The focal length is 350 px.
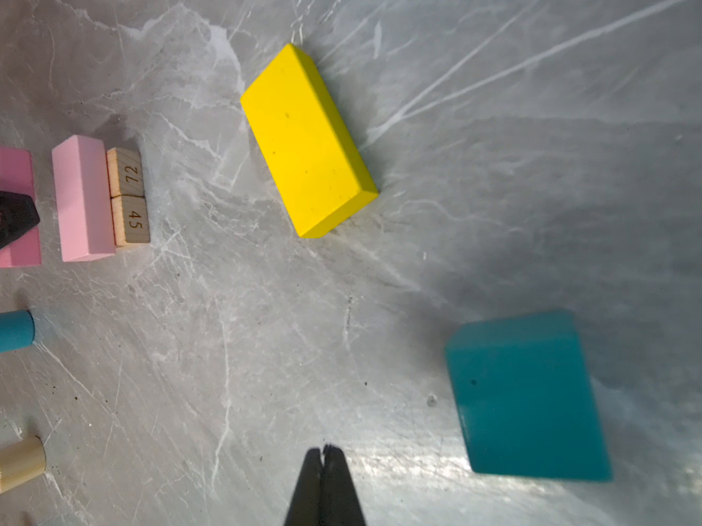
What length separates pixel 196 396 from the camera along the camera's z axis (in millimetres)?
183

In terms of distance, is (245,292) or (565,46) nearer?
(565,46)

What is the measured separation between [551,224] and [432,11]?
0.246ft

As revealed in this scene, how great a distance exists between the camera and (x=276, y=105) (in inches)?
5.15

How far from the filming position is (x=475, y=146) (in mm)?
115

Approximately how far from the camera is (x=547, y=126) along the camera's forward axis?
0.348 feet

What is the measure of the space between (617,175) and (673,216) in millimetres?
16

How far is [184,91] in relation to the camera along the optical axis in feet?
0.58

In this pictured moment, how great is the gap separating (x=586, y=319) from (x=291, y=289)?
0.10 meters

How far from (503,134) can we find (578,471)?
85 mm

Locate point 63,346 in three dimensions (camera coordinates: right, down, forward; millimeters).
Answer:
(-219, 59, 252)

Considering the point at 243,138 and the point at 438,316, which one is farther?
the point at 243,138

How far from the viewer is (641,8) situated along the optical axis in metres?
0.10

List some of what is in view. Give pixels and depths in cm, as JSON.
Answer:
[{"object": "teal cube", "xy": [525, 395], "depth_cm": 8.4}]

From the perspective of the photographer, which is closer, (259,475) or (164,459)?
(259,475)

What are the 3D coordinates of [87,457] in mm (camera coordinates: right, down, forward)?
(-193, 133, 243)

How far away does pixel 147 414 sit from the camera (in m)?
0.20

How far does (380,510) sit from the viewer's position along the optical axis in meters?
0.14
